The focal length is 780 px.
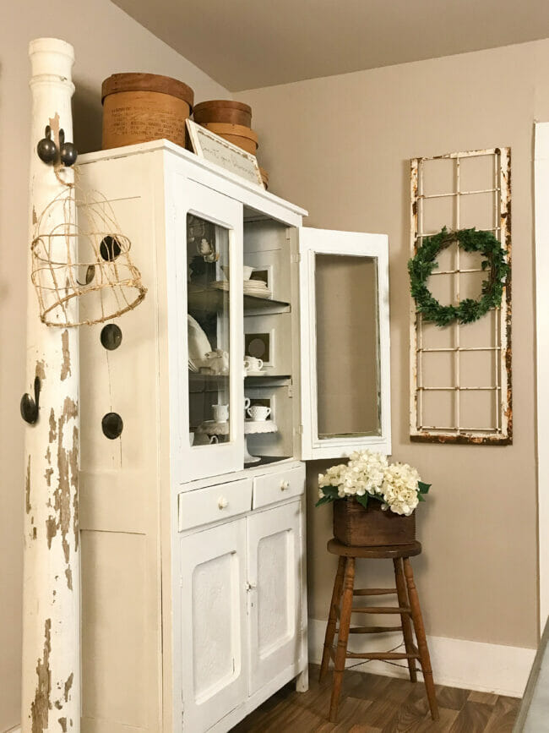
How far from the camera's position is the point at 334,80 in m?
3.72

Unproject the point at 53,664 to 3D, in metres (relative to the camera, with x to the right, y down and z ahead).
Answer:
(-0.62, 0.84, 2.20)

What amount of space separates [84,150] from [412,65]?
62.9 inches

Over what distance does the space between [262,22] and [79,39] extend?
0.75 m

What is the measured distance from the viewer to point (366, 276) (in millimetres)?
3451

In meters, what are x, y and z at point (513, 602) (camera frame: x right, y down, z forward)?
(1.03, 1.01, 3.36)

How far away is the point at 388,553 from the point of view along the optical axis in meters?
3.08

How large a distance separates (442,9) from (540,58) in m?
0.57

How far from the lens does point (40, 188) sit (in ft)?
7.36

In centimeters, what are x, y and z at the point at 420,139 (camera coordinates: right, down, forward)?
(66, -103, 356)

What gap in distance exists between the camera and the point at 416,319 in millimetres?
3527

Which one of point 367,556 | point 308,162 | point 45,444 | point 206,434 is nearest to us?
point 45,444

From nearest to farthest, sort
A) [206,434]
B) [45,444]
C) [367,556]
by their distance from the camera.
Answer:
[45,444]
[206,434]
[367,556]

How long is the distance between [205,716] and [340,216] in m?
2.26

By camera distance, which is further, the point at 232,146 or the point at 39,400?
the point at 232,146

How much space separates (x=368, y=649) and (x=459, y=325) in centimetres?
153

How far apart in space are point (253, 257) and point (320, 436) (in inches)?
31.8

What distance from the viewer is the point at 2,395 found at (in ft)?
8.18

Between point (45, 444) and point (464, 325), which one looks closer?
point (45, 444)

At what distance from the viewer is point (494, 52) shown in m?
3.42

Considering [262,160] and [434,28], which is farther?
[262,160]

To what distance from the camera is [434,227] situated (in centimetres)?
352

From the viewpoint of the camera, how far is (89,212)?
2.50 m
